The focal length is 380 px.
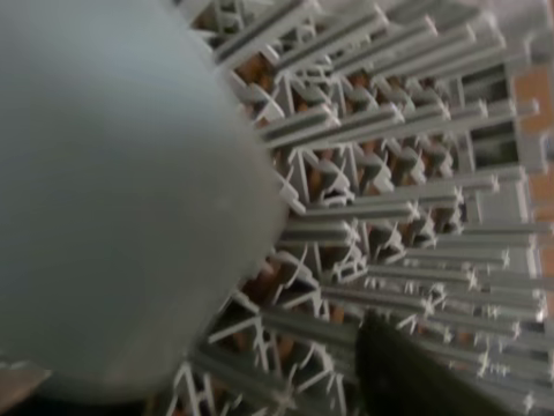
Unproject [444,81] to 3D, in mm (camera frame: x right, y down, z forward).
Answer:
(165, -125, 381)

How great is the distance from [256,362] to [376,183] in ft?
0.543

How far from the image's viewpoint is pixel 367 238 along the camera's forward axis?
1.005ft

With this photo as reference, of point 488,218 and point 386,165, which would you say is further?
point 488,218

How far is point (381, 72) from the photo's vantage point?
1.042 feet

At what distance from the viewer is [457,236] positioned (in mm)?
374

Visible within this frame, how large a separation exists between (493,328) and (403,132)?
22.7 cm

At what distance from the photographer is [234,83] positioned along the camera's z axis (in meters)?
0.232

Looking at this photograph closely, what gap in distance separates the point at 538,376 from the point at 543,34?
33.9cm

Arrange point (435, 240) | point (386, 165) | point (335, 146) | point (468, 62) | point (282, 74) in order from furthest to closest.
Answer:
point (468, 62), point (435, 240), point (386, 165), point (335, 146), point (282, 74)

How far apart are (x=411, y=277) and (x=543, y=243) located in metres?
0.155

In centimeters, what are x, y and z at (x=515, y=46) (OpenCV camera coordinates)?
(22.8, -15.5, 37.5)

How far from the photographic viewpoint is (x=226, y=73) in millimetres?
227

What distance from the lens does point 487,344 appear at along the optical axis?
423 mm

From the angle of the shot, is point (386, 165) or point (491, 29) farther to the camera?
point (491, 29)

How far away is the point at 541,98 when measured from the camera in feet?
1.214

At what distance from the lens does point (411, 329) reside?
337mm

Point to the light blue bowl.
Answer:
[55, 173]
